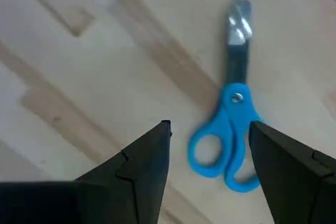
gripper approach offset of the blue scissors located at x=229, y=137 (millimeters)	34
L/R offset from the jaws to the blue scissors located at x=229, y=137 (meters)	right 0.013
